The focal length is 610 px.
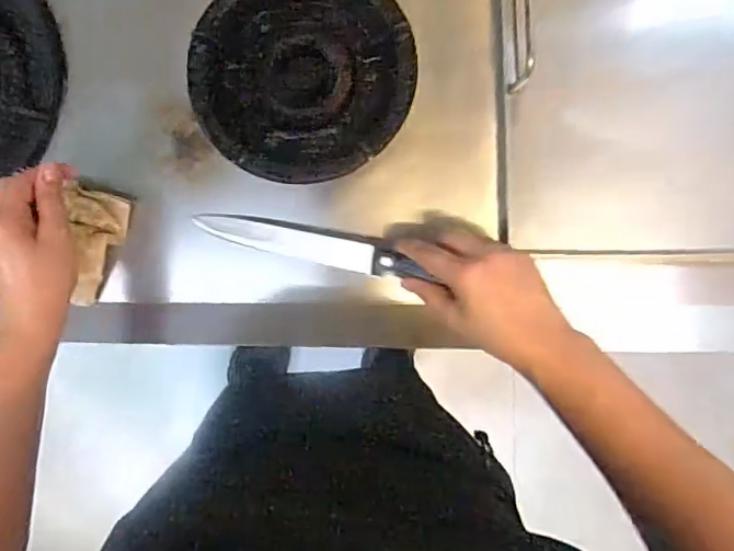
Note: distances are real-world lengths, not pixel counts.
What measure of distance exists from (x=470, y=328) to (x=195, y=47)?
35.0 cm

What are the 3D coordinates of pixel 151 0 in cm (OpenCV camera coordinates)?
(-24.6, -31.6, 64.8)

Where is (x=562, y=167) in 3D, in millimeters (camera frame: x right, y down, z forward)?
(180, -105, 605)

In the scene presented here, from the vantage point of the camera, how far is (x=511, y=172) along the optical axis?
22.04 inches

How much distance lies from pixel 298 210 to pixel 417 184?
0.426ft

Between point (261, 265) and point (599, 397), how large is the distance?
0.424 m

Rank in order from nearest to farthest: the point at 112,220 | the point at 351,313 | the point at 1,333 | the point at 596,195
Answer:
1. the point at 1,333
2. the point at 112,220
3. the point at 596,195
4. the point at 351,313

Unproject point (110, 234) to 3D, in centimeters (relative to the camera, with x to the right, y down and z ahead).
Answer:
(-23.5, -3.7, 53.2)

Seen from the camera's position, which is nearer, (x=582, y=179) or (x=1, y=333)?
(x=1, y=333)

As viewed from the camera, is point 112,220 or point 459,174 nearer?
point 112,220

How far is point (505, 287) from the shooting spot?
1.557ft

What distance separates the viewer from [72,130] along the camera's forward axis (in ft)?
1.863

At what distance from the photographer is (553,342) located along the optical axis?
1.563ft

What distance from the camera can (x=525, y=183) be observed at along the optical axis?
1.914 feet

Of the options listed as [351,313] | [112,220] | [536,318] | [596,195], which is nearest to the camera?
[536,318]

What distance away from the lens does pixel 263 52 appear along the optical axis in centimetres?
55.8

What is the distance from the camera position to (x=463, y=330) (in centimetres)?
49.5

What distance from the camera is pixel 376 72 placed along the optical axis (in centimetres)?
56.6

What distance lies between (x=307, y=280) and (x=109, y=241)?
29.3 centimetres

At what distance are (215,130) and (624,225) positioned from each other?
390mm

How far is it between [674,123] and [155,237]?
53.7cm

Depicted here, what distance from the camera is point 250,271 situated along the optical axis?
75.7 cm

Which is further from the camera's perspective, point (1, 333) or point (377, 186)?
point (377, 186)
